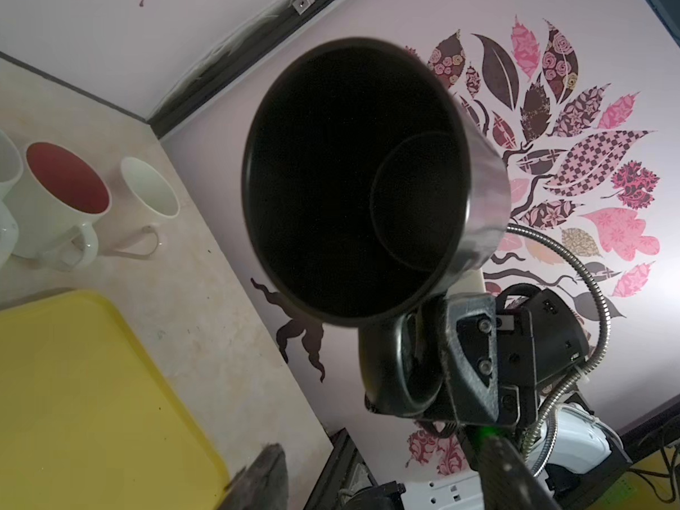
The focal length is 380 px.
lateral and vertical gripper move to the yellow tray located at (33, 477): 26.5 cm to the left, then 18.6 cm down
the yellow tray distance along gripper axis: 12.1 cm
